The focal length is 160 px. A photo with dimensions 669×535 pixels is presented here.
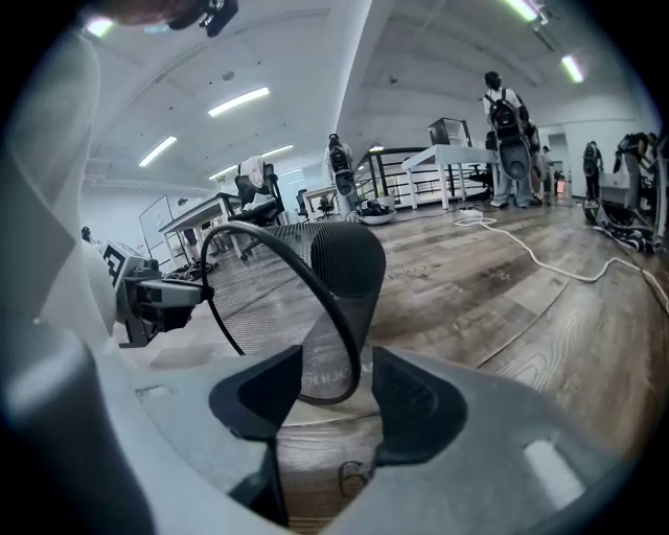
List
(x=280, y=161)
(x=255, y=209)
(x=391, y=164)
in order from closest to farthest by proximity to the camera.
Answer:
(x=255, y=209), (x=391, y=164), (x=280, y=161)

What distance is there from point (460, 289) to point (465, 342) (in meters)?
0.157

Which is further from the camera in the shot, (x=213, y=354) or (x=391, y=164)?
(x=391, y=164)

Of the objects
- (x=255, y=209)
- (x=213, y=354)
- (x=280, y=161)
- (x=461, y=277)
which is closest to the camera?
(x=213, y=354)

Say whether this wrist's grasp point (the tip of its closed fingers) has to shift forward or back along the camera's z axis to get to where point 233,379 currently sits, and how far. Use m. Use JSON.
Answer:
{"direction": "back", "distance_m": 0.059}

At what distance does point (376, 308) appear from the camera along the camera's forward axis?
0.333m

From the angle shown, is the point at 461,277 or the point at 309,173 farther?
the point at 309,173

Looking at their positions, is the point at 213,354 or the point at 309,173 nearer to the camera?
the point at 213,354

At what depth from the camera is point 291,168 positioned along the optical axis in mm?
5227

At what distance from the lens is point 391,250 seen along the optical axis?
0.673 metres

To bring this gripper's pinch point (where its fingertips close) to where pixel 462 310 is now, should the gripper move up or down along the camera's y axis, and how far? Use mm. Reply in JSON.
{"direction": "down", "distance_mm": 29}

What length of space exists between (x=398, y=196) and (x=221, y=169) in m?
6.408

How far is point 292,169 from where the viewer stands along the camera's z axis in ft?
17.202

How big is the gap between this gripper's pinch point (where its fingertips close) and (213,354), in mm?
367

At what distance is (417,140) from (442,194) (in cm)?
608.8

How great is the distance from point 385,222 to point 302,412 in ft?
4.616

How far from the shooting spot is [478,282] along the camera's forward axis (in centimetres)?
30.3

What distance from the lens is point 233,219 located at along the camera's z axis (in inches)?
53.57

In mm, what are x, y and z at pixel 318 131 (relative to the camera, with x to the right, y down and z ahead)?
(-642, -4872, 4541)

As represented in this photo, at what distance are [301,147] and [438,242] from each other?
6271 millimetres

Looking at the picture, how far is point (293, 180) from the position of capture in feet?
17.814

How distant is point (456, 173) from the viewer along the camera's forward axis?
2.335m

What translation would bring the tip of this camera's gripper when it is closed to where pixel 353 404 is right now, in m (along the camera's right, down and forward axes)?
(0.029, 0.116, 0.051)

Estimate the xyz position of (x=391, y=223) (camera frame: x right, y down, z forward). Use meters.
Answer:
(0.497, -0.406, 1.349)

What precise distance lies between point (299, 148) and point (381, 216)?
18.301 ft

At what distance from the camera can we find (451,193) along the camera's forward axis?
96.94 inches

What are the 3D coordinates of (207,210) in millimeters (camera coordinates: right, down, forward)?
(-1570, -702, 1543)
